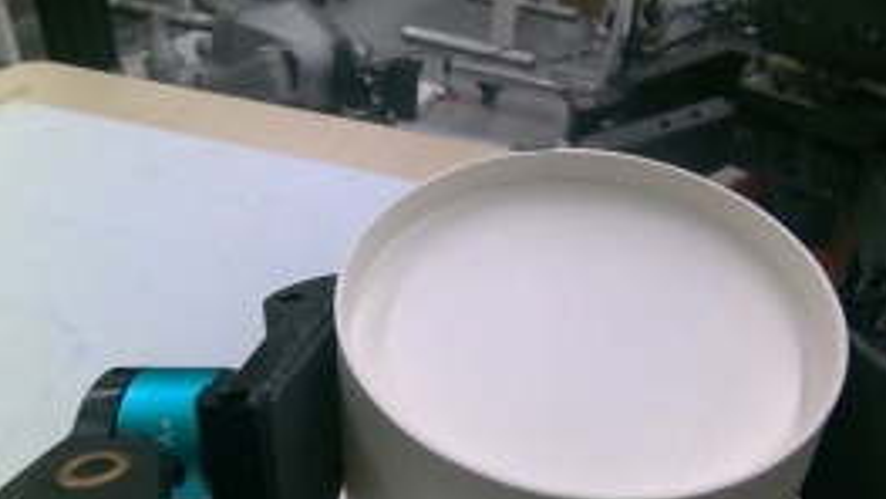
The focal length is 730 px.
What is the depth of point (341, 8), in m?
2.845
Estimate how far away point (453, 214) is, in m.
0.100
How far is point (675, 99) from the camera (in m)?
0.225
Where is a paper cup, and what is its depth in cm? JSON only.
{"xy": [591, 332], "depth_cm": 8.7}
